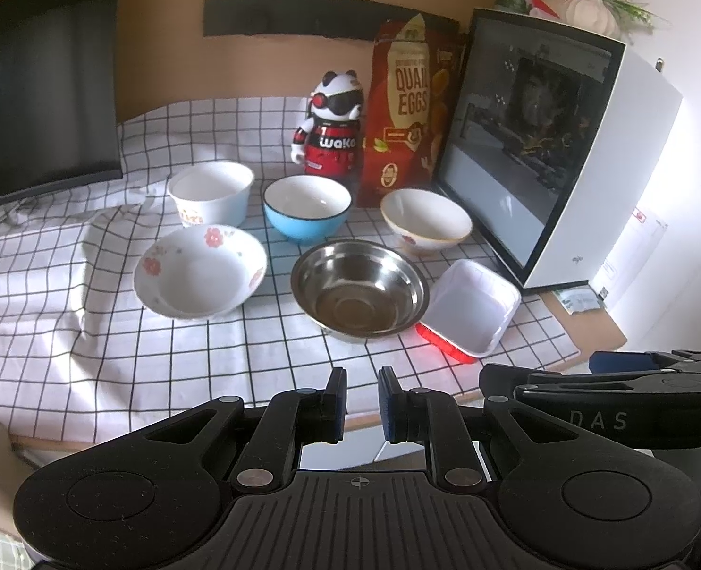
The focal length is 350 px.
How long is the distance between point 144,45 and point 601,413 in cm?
78.7

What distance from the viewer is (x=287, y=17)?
496 mm

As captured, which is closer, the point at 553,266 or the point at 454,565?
the point at 454,565

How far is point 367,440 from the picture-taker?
389mm

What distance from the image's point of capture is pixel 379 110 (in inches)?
20.71

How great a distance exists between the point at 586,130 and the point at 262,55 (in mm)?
575

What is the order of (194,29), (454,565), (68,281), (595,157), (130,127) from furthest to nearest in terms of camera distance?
(130,127), (194,29), (68,281), (595,157), (454,565)

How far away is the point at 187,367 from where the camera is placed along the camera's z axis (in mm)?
370

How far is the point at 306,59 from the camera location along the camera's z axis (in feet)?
1.909

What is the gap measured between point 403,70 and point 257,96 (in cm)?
29.8

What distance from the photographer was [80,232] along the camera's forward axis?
437 mm

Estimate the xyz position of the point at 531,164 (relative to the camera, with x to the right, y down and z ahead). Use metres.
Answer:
(0.283, -0.191, 0.474)

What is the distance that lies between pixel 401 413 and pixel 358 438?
30.6 centimetres

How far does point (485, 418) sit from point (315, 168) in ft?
1.967

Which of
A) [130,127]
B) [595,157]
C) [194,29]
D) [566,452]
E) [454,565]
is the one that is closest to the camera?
[454,565]

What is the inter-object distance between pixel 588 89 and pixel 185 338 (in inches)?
24.37

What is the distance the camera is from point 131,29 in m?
0.428

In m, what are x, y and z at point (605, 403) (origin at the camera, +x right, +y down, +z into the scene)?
(0.094, 0.043, 0.098)

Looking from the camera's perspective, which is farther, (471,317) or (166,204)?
(166,204)

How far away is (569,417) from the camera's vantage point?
107mm

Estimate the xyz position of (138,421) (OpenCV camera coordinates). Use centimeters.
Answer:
(-22.7, 14.3, 30.3)

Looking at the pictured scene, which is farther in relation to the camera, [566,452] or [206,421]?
[206,421]

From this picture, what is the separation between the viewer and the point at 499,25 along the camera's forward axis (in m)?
0.458
